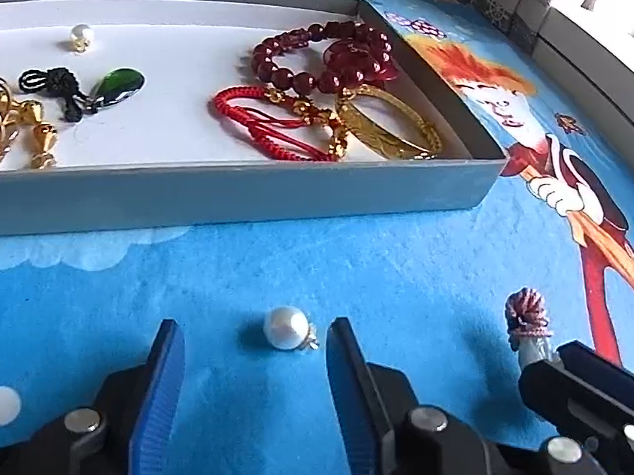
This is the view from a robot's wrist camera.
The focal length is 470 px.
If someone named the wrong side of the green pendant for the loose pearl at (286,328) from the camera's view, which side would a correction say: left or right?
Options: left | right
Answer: right
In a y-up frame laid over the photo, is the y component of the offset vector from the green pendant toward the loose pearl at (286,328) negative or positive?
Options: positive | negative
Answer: negative
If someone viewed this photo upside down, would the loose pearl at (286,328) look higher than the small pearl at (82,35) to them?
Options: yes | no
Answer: yes
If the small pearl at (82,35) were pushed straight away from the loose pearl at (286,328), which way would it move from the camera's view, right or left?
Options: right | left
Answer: left
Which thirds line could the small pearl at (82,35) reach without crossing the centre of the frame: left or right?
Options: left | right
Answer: left
